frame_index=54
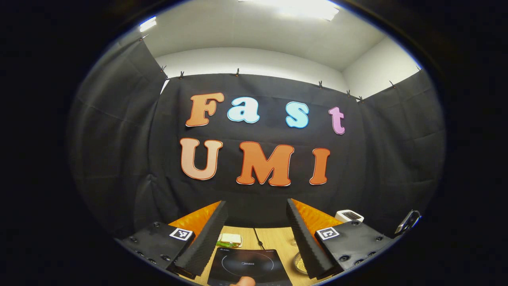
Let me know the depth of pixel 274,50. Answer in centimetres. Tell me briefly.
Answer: The depth of pixel 274,50 is 177.1 cm.
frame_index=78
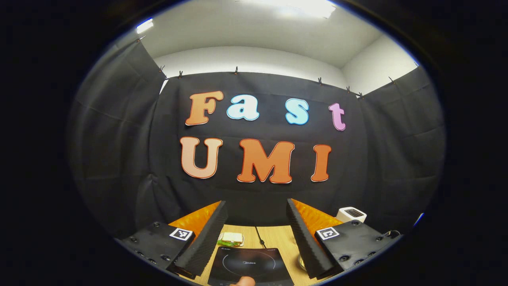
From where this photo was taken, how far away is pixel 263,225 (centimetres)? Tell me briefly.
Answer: Judging by eye, pixel 263,225 is 74.1 cm from the camera.
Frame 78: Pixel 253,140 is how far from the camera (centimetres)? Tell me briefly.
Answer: In camera coordinates, pixel 253,140 has a depth of 79.3 cm.
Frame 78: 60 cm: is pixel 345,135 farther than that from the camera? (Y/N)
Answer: Y
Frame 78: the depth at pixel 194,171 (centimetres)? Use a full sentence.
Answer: From where the picture was taken, pixel 194,171 is about 78.8 cm away.
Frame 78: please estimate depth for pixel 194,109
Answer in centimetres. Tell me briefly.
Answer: The depth of pixel 194,109 is 85.7 cm.
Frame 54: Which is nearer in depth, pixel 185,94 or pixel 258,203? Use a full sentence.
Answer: Of pixel 185,94 and pixel 258,203, the camera is closer to pixel 258,203.
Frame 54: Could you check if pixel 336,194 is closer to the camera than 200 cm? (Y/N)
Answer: Y
